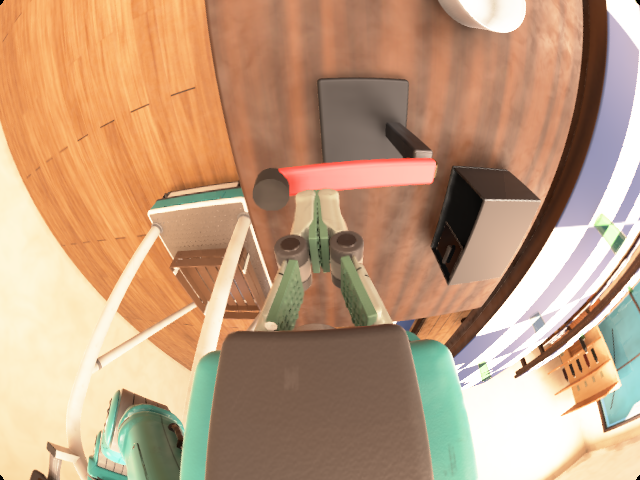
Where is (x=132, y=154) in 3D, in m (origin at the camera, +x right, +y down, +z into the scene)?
(-1.059, -0.483, 0.998)

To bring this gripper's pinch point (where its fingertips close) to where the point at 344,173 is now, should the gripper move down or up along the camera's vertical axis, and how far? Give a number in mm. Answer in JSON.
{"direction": "up", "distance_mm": 36}

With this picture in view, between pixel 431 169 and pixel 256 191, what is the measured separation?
134 mm

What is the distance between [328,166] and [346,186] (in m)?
0.021

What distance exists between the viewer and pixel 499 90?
224 millimetres

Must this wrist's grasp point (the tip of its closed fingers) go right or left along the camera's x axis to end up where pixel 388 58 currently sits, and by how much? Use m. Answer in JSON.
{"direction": "right", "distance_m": 0.082}

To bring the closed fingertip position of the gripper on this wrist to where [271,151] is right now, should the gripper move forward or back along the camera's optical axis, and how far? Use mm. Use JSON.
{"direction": "forward", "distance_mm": 164}

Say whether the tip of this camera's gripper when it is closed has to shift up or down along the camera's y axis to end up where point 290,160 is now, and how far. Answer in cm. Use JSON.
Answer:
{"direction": "up", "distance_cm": 9.6}

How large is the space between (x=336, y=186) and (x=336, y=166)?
0.016 m

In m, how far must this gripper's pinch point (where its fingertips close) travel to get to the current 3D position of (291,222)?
0.250

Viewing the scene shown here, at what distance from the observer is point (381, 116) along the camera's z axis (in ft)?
0.839

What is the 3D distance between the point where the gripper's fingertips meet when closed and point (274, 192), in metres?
0.043

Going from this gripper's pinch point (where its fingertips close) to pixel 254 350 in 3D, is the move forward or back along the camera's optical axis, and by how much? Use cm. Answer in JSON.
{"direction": "back", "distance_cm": 10.2}

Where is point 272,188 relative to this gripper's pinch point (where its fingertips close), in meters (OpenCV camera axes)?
(-0.031, -0.023, 0.020)

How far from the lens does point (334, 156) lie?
292 millimetres

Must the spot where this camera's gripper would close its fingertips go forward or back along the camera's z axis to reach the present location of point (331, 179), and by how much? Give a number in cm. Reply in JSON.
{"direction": "forward", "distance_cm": 3.4}

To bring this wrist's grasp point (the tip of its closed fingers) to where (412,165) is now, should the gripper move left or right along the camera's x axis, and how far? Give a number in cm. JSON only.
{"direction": "right", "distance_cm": 7.1}

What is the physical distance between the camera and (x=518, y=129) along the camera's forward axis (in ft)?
0.846

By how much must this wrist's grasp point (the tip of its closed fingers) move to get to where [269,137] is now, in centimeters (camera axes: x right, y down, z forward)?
(-6.5, -12.1, 15.1)

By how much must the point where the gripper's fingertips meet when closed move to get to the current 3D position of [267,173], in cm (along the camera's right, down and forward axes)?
(-3.5, -3.4, 2.2)
